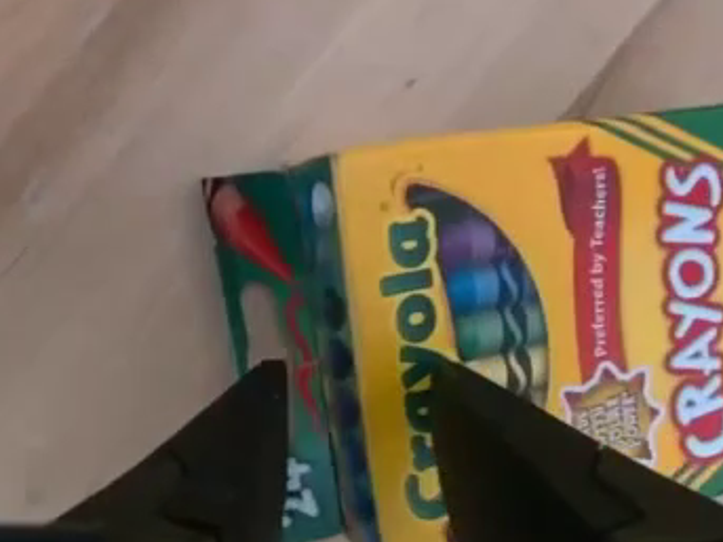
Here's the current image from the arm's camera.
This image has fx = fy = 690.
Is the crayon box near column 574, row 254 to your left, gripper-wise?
Nope
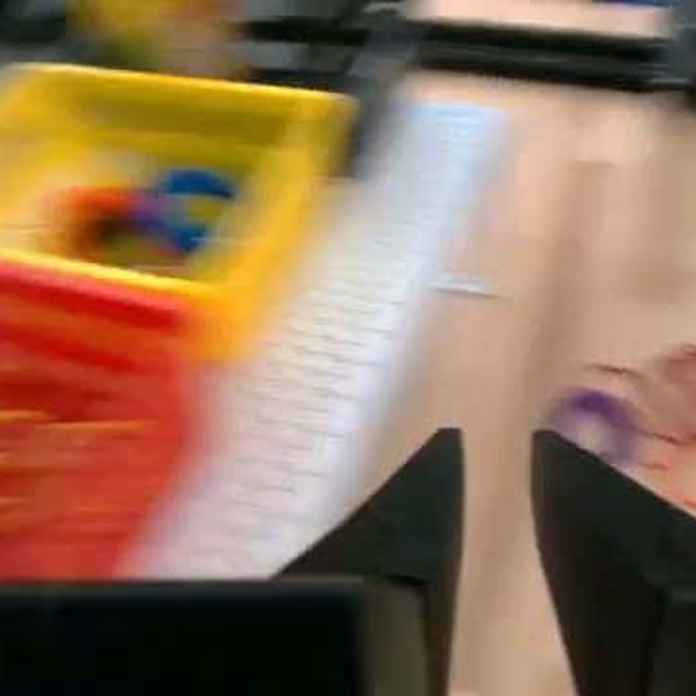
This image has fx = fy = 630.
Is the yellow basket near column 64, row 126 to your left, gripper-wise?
Yep
